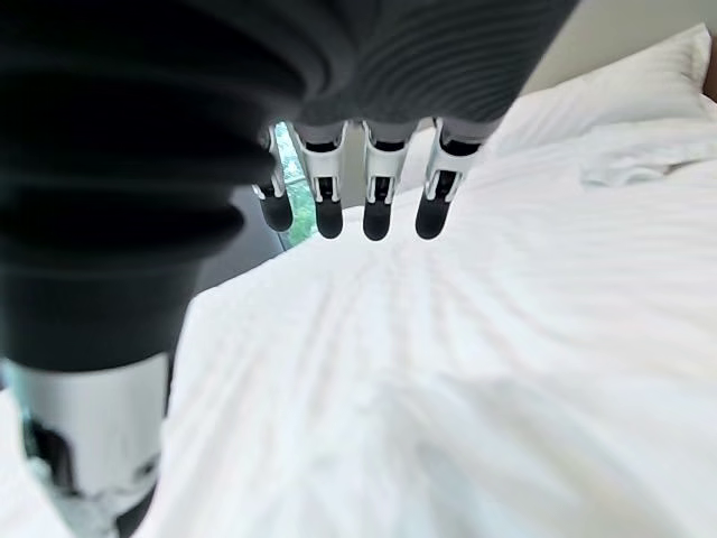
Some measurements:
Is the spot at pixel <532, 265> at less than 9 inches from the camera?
No.
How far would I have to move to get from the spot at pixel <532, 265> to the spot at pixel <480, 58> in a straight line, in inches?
About 14 inches.
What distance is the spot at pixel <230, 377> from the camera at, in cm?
About 43 centimeters.
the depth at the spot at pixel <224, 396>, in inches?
About 15 inches.
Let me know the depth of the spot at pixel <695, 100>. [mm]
About 676 millimeters.
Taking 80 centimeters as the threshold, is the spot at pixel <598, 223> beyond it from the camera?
No.
